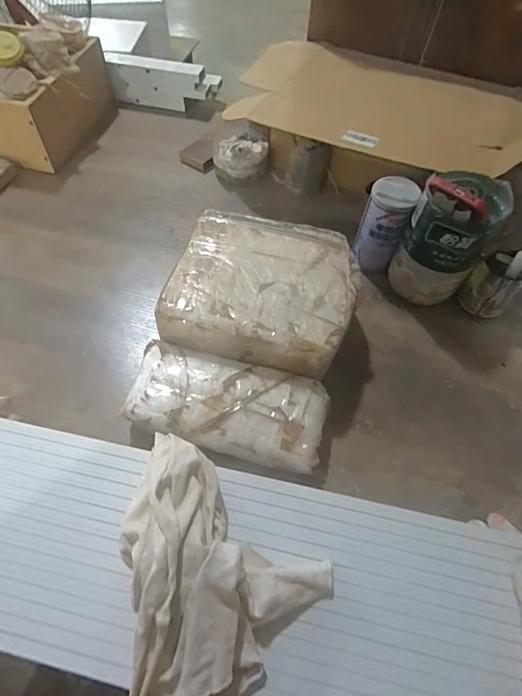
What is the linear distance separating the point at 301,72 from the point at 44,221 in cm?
52.4

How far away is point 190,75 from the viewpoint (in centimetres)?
83.8

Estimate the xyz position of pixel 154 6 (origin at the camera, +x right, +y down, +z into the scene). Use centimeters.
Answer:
(-53.9, -169.1, 207.1)

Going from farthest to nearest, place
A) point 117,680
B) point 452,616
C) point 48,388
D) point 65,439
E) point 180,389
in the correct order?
1. point 48,388
2. point 180,389
3. point 65,439
4. point 452,616
5. point 117,680

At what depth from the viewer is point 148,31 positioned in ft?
6.627

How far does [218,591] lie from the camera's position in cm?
27.7

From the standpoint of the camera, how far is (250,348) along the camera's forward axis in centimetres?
47.3

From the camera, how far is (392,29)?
2.593 ft

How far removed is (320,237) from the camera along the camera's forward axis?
546 mm

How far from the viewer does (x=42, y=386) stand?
20.18 inches

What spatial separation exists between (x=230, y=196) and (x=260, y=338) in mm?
395

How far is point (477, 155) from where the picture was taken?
619mm

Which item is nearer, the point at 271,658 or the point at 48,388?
the point at 271,658

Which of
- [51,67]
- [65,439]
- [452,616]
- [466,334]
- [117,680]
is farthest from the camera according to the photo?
[51,67]

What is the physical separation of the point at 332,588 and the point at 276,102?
0.674 m

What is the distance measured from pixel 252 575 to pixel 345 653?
9.4 cm

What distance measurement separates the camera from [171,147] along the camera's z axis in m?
0.813

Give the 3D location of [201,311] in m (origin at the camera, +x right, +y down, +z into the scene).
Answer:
(-0.071, -0.042, 0.473)

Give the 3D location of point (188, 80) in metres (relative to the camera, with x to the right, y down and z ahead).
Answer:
(-0.151, -0.541, 0.840)

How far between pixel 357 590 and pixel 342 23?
943 millimetres

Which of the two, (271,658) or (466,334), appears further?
(466,334)

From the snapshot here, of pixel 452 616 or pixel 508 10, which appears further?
pixel 508 10

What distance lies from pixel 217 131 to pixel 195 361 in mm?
549
